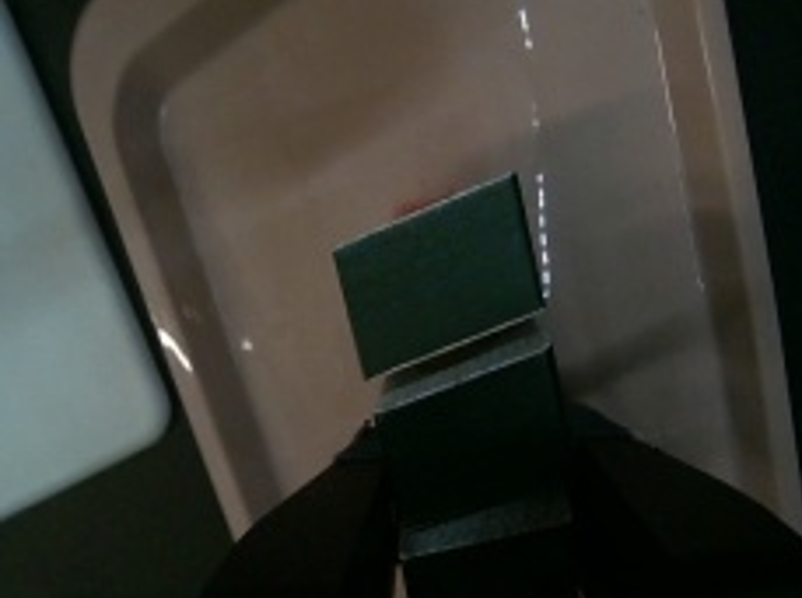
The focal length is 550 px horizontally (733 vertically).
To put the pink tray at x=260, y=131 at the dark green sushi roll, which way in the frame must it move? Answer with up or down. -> Down
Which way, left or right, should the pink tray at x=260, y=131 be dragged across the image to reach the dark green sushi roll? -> Right
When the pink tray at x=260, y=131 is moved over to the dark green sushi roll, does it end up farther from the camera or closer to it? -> Closer
